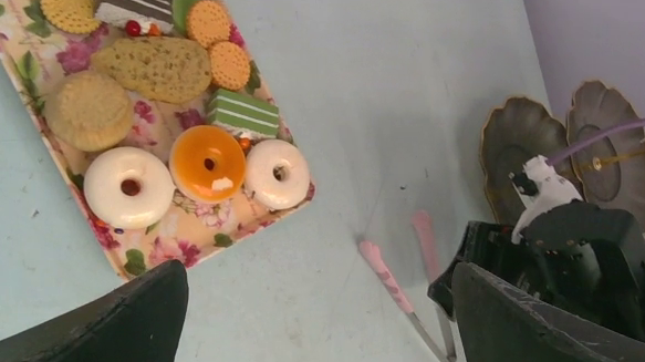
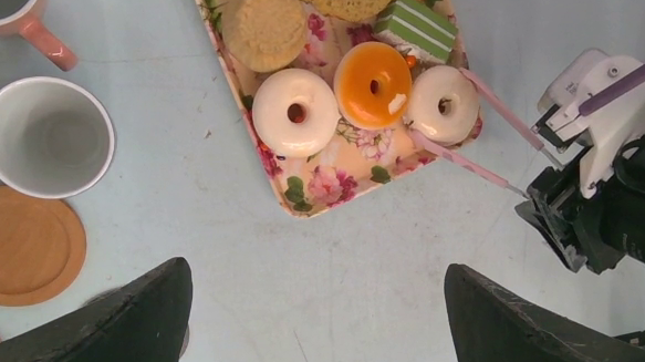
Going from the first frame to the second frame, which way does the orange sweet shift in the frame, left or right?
right
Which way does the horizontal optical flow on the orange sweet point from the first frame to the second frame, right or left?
right
